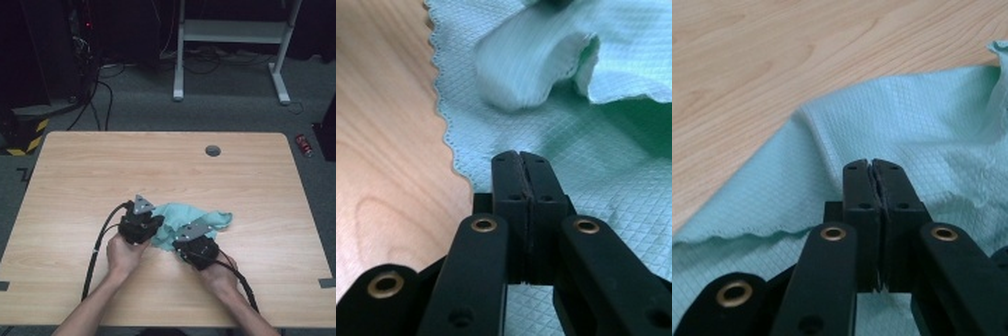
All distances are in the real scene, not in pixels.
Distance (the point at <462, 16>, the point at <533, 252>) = 13.1 cm.
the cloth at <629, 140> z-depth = 11.6 cm.
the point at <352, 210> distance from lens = 10.5 cm.
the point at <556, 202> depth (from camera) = 7.6 cm.
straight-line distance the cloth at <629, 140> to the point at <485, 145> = 5.4 cm.
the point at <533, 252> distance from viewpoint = 7.7 cm.
